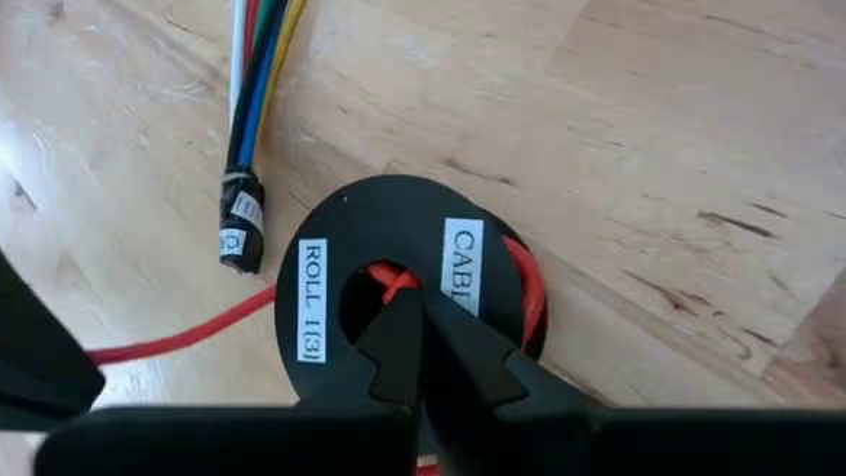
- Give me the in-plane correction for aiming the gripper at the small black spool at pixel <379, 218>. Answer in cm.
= left: 1.1 / up: 2.1
